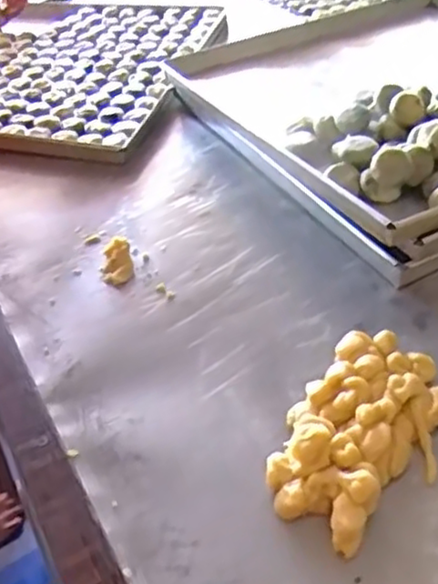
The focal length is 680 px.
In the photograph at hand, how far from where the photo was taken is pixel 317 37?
1.04 meters

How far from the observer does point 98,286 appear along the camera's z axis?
0.69 m

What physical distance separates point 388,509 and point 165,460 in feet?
0.55

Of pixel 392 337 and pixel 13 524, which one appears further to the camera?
pixel 13 524

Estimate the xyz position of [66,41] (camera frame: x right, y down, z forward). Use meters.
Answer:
(-0.268, -0.438, 1.161)

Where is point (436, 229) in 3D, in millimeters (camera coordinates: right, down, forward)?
(198, -57, 615)

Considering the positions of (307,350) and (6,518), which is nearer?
(307,350)

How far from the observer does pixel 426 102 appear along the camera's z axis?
0.74 metres

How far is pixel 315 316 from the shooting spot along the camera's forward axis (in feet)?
2.10

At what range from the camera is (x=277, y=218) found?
0.76 m

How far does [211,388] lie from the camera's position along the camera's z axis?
23.18 inches

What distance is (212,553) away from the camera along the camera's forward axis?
47.7 cm

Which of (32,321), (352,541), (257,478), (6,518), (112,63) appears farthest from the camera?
(6,518)

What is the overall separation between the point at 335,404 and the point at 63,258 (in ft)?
1.14

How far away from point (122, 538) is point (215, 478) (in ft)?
0.25

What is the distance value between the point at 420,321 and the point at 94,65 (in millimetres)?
720

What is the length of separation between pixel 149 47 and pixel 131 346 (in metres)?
0.66

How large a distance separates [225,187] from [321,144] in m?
0.13

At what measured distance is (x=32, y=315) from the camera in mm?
674

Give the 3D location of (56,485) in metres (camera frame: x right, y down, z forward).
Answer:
(-0.118, 0.140, 0.519)

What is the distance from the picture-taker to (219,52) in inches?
39.34

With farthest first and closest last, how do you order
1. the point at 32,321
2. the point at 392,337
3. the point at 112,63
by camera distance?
the point at 112,63 > the point at 32,321 > the point at 392,337

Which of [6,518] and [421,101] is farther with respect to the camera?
[6,518]
